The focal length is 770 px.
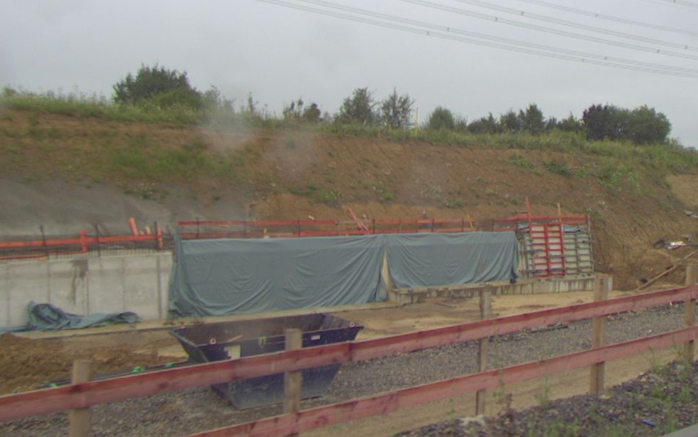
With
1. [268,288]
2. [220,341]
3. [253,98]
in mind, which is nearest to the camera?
[220,341]

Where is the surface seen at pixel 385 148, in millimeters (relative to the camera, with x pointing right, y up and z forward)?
(2254, 4006, 45418)

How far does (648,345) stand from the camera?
871 inches

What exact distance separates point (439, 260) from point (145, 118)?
16011 millimetres

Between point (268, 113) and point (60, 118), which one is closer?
point (60, 118)

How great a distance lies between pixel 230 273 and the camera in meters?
31.4

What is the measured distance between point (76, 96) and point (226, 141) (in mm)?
7553

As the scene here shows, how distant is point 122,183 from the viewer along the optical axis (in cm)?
3378

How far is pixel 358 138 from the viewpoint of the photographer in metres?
45.0

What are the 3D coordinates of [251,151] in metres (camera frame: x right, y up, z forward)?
(-4.90, 3.26, 39.39)

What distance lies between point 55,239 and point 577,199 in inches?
1305

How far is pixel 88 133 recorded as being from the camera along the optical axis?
36.0 meters

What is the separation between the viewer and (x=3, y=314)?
26.8 metres

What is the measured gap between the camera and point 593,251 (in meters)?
44.1

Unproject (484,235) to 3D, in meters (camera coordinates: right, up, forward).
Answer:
(7.09, -0.88, 39.49)

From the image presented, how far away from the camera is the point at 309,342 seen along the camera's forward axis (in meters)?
16.6

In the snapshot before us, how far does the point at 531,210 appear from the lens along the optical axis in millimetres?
41667

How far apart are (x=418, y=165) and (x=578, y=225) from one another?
393 inches

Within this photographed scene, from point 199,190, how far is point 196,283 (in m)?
6.04

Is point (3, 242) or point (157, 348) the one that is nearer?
point (157, 348)

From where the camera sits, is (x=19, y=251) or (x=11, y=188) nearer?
(x=19, y=251)

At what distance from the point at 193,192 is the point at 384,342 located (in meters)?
14.9

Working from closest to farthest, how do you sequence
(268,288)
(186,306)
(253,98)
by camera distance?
1. (186,306)
2. (268,288)
3. (253,98)
